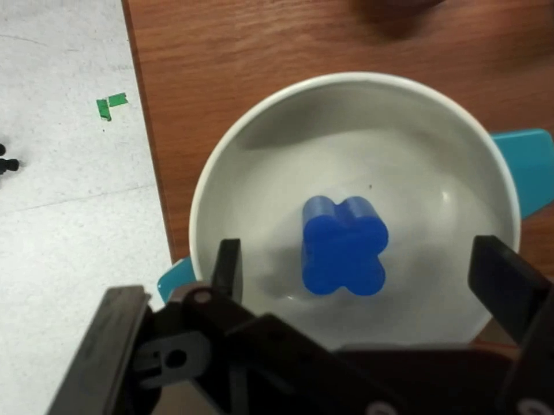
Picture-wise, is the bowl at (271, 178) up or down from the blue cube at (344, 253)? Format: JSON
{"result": "up"}
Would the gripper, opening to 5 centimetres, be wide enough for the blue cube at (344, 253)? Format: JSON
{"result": true}
